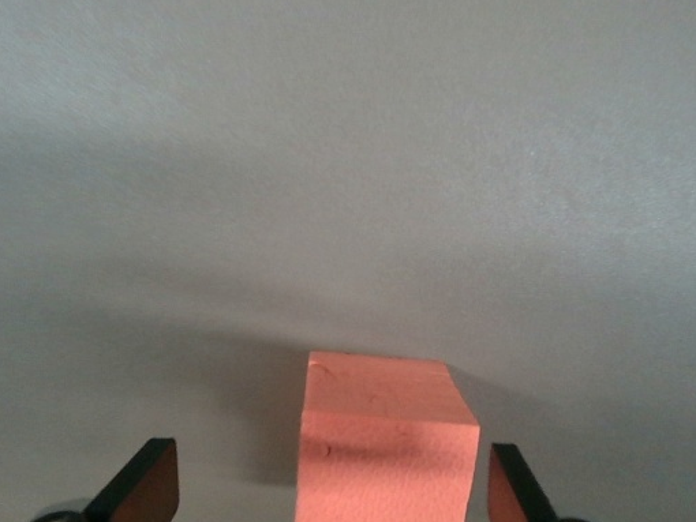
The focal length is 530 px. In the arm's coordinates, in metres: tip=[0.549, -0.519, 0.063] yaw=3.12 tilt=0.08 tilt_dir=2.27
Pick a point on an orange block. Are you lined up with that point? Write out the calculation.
Orange block: pixel (384, 487)
Going straight down, the gripper lands at: (334, 466)
Error right in the image ≈ 0.016 m
Error up in the image ≈ -0.008 m
Image right, in the arm's axes = (cos(yaw), sin(yaw)) = (cos(3.12), sin(3.12)) = (-1.000, 0.022)
Image up, in the arm's axes = (-sin(yaw), cos(yaw)) = (-0.022, -1.000)
Move = error right × image right + error up × image up = 0.016 × (-1.000, 0.022) + (-0.008) × (-0.022, -1.000) = (-0.016, 0.008) m
Target = tip + move = (0.549, -0.519) + (-0.016, 0.008) = (0.533, -0.511) m
Length of the move = √((-0.016)² + 0.008²) = 0.018 m
Lined up (within 0.02 m)? 0.018 < 0.02, so yes
